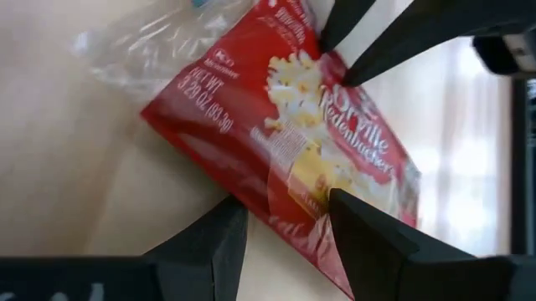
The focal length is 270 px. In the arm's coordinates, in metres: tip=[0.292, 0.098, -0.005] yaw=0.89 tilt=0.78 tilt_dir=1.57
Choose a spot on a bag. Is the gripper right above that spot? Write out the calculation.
Bag: pixel (302, 109)
Where the gripper would land: (292, 198)
Error right in the image: about -0.002 m
Error up in the image: about 0.034 m
Image right, in the arm's axes = (cos(yaw), sin(yaw)) = (cos(0.89), sin(0.89)) = (0.629, 0.777)
Image up, in the arm's axes = (-sin(yaw), cos(yaw)) = (-0.777, 0.629)
Move = error right * image right + error up * image up = -0.002 * (0.629, 0.777) + 0.034 * (-0.777, 0.629) = (-0.028, 0.020) m
New position = tip + move = (0.292, 0.098) + (-0.028, 0.020) = (0.264, 0.118) m
Length of the move = sqrt((-0.028)^2 + 0.020^2) = 0.034 m
Lined up (within 0.02 m)? 0.034 >= 0.02, so no
